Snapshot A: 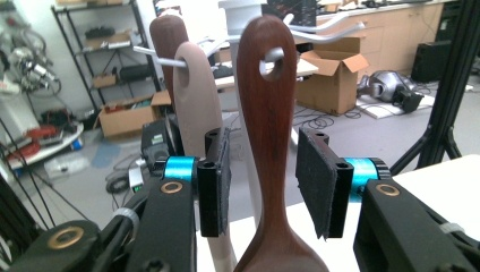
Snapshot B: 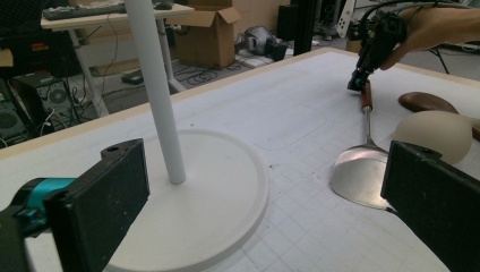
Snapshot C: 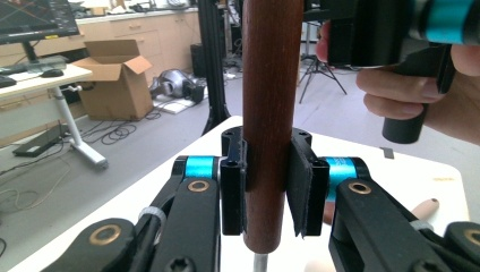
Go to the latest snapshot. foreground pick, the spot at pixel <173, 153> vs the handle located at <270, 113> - The handle located at <270, 113>
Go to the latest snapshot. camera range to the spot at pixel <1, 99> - 1.11 metres
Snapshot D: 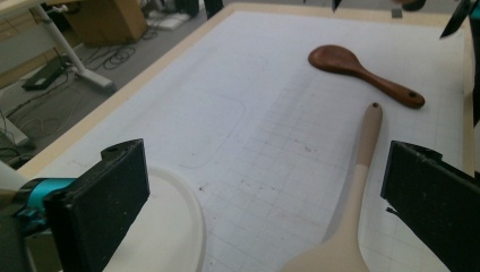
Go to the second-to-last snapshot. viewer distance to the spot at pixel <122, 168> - 1.63 metres
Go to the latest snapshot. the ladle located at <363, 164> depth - 0.26 metres
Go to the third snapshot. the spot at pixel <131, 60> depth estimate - 2.06 metres
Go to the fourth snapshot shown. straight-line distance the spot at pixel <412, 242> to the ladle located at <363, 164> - 0.08 metres
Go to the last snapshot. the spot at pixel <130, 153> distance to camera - 0.08 metres
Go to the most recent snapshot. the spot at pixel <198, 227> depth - 0.26 metres
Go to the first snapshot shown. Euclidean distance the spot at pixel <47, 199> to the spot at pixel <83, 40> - 1.70 metres
